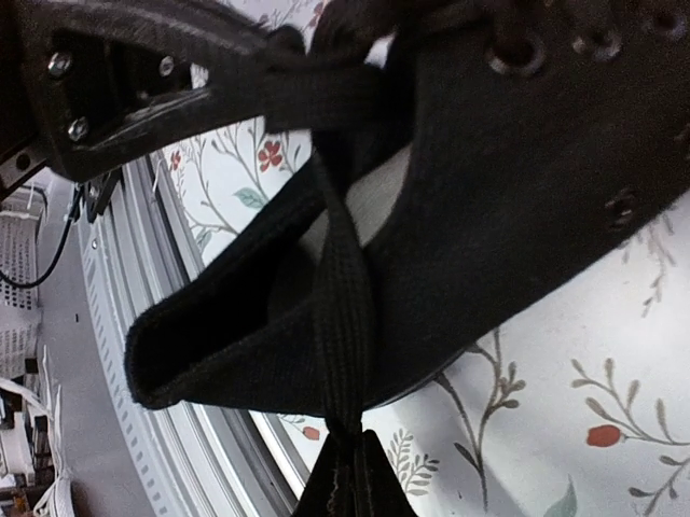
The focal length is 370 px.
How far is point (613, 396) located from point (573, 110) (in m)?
0.079

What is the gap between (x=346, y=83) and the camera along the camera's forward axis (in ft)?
0.206

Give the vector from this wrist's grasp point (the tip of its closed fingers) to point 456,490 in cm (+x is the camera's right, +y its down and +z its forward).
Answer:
(3.4, 2.3, 0.5)

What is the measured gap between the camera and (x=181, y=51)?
67 mm

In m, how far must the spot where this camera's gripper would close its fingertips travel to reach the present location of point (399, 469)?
0.032

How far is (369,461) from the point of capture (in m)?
0.074

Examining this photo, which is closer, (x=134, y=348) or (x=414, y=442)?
(x=134, y=348)

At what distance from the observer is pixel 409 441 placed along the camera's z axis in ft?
0.362

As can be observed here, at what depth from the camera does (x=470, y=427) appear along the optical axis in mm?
100

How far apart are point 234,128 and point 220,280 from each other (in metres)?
0.129

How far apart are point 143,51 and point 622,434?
0.594 feet

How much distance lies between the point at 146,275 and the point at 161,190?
57 mm

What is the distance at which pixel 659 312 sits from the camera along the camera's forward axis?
0.240 feet

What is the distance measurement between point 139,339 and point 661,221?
0.445 ft

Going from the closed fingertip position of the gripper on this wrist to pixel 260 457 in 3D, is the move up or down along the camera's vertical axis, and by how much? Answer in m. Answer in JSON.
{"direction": "down", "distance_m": 0.039}

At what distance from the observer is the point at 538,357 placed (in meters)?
0.092

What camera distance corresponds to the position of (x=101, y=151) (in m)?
0.085

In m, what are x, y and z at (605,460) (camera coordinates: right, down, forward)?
(0.074, 0.058, 0.075)

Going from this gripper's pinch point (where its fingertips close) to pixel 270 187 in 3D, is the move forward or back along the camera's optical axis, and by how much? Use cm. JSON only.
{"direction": "forward", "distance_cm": 6.5}

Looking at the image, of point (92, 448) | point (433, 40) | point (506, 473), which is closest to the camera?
point (433, 40)

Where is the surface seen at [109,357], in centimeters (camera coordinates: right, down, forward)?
(-19.2, 8.1, 24.8)

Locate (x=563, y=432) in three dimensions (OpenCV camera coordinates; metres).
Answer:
(0.062, 0.050, 0.084)

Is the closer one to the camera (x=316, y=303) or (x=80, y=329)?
(x=316, y=303)

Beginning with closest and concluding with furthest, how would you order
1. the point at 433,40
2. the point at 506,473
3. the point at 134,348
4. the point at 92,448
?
the point at 433,40 → the point at 134,348 → the point at 506,473 → the point at 92,448

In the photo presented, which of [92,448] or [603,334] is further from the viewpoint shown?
[92,448]

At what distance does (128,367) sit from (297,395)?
38mm

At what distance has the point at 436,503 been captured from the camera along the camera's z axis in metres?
0.101
